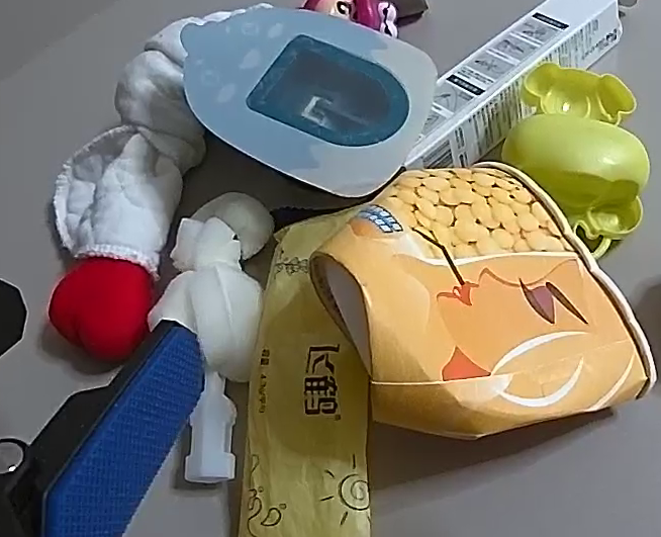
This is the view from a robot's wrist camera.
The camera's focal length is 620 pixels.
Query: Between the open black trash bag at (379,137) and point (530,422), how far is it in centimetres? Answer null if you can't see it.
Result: null
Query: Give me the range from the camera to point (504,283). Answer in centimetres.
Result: 16.5
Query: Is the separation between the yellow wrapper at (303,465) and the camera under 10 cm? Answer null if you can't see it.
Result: Nope.
